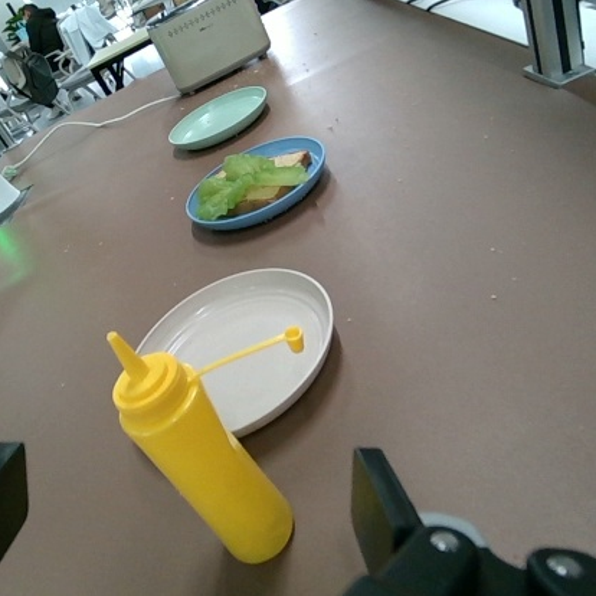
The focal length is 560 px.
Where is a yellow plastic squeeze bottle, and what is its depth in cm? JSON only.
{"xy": [167, 415], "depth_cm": 27.0}
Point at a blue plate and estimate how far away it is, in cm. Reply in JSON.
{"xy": [280, 146], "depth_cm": 79.2}
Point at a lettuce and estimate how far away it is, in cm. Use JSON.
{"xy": [245, 170], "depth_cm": 72.3}
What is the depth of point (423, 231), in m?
0.525
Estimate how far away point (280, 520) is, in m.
0.331
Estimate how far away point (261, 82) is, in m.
1.159
